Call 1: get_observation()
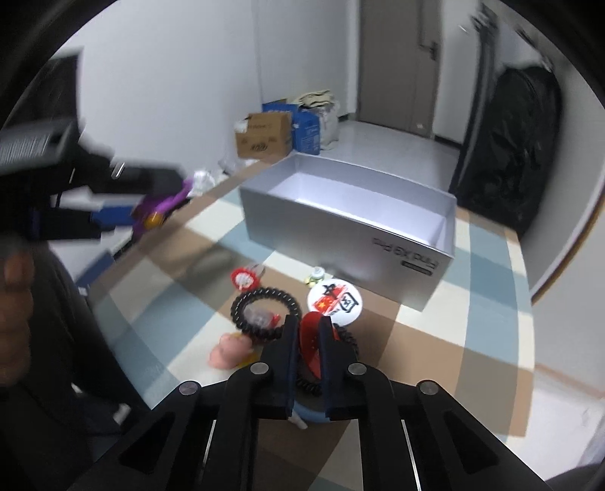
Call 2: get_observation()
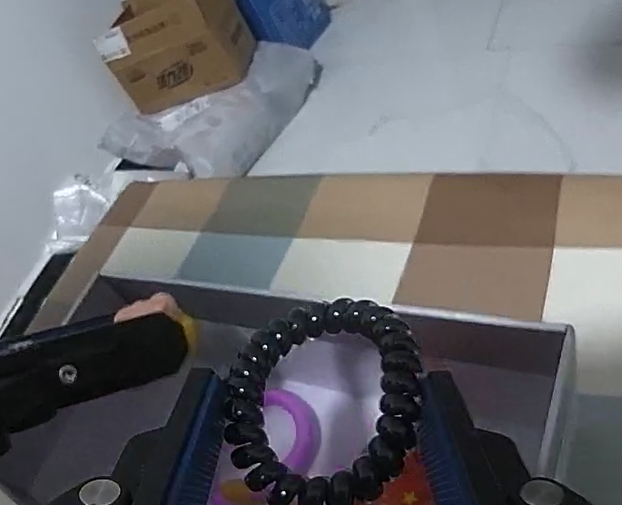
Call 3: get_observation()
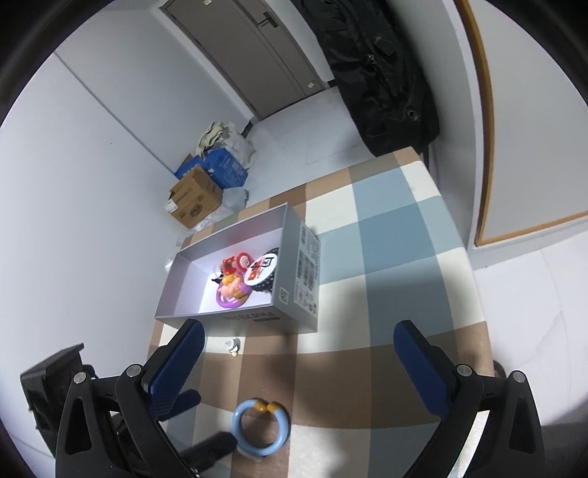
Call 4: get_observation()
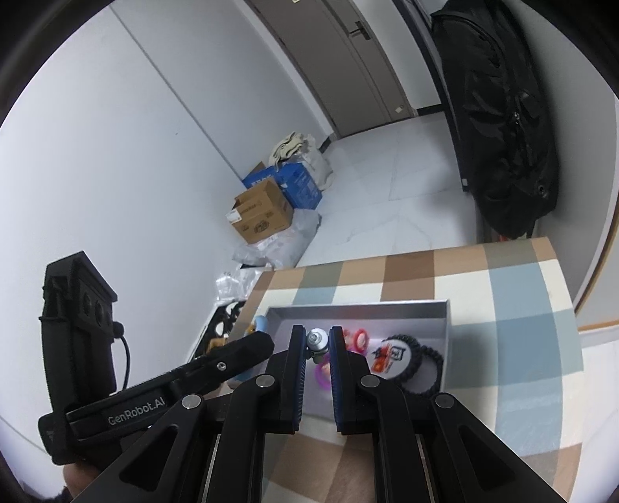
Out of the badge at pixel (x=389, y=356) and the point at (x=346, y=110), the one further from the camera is the point at (x=346, y=110).
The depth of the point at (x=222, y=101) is 49.1 in.
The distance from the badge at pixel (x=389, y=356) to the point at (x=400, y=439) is 5.8 in.
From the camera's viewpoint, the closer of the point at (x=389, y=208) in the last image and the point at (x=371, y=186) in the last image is the point at (x=389, y=208) in the last image.
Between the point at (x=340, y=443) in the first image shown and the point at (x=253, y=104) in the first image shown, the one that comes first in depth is the point at (x=340, y=443) in the first image shown.
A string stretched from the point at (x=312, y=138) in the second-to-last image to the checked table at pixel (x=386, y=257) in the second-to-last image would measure 53.4 in.
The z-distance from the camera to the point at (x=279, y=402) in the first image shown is 2.5 in.
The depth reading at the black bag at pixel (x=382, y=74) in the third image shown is 9.9 in.
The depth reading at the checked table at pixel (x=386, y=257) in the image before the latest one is 7.2 in.
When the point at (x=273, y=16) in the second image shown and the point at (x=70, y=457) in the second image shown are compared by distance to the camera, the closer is the point at (x=70, y=457) in the second image shown.
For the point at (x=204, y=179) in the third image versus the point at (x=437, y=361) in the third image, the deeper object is the point at (x=204, y=179) in the third image.
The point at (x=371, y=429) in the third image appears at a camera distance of 4.5 in.
